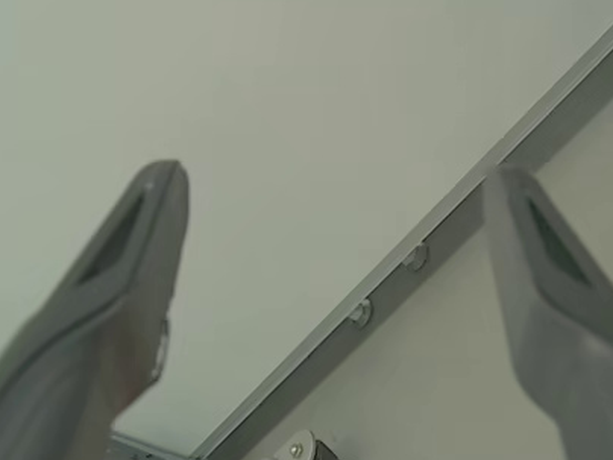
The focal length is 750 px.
camera to the spot at 100,17 distance pls
Measure in inches. Format: JSON
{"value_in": 24.7}
camera to the spot at 452,349 distance pls
Measure in inches. Format: JSON
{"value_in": 31.8}
camera to the spot at 289,202 distance pls
Measure in inches. Format: JSON
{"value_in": 30.5}
camera to the spot at 389,410 distance pls
Measure in inches. Format: JSON
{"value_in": 33.5}
camera to the spot at 399,287 distance pls
Measure in inches. Format: JSON
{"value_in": 36.6}
camera to the spot at 110,393 distance pls
Measure in inches. Format: JSON
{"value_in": 3.3}
please estimate depth for the spot at 281,315
Measure in inches. Format: JSON
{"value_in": 34.4}
From the spot at 289,202, how far is the spot at 452,349 (inches)? Format: JSON
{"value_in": 9.2}
